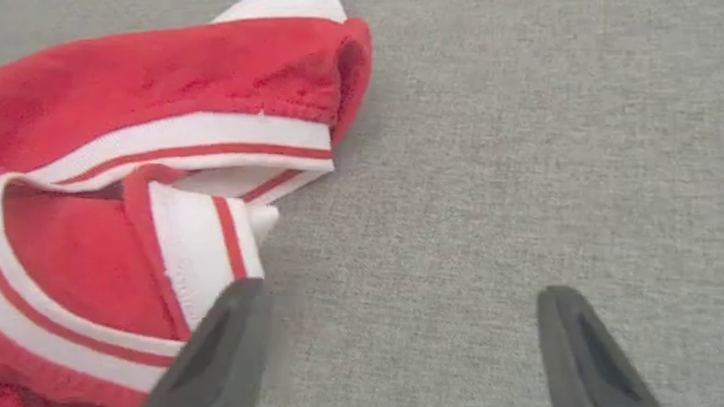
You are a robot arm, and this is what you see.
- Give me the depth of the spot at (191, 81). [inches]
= 8.6
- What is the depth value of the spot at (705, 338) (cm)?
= 18.0
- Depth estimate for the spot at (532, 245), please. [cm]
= 21.1
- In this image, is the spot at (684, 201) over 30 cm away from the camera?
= Nope.
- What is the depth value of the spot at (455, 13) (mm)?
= 294
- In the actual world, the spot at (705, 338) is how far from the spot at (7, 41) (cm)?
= 36.8
